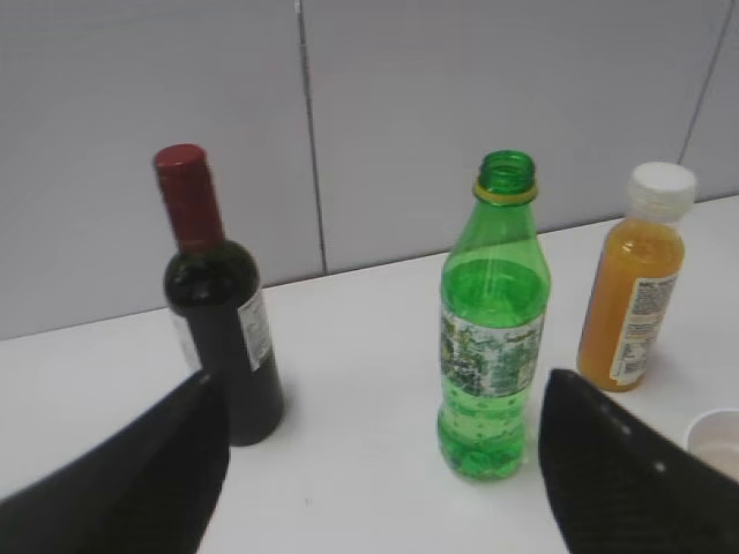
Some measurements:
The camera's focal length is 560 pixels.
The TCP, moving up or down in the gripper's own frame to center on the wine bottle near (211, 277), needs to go 4.8 cm down.
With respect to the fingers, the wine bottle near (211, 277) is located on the left.
